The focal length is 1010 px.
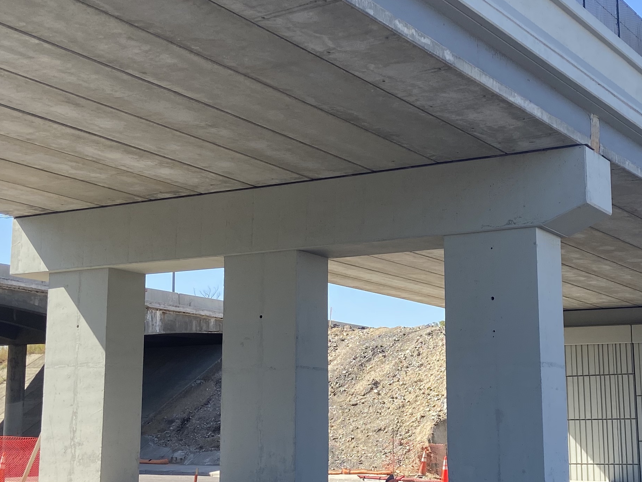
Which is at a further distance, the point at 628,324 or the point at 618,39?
the point at 628,324

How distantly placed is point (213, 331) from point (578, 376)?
21017 millimetres

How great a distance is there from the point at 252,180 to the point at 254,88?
514cm

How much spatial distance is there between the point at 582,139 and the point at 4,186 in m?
11.1

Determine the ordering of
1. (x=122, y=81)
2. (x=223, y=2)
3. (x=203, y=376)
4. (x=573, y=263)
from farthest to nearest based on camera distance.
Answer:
(x=203, y=376) → (x=573, y=263) → (x=122, y=81) → (x=223, y=2)

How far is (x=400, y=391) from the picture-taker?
4354 centimetres

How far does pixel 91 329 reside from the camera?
68.3 ft

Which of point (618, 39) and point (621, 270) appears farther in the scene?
point (621, 270)

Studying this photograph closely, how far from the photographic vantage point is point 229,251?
63.3ft

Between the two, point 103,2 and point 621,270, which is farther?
point 621,270

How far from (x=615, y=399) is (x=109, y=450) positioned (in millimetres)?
17646

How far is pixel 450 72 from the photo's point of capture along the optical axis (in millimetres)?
12627

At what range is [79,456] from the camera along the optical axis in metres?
20.5

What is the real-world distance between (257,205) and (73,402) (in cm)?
565

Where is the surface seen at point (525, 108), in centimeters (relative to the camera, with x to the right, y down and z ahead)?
(284, -184, 1385)

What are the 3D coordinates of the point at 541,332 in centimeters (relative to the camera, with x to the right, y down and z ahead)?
(345, 142, 1552)

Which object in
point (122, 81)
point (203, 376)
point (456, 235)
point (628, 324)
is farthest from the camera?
point (203, 376)

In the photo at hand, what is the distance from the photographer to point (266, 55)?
1245 cm

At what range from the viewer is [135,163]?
18.0m

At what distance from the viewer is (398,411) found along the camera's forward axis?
41.8 m

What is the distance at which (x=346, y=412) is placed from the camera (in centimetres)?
4335

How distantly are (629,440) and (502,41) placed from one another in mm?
21289

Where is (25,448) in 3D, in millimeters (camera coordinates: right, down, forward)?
(-7292, 5173, 25815)
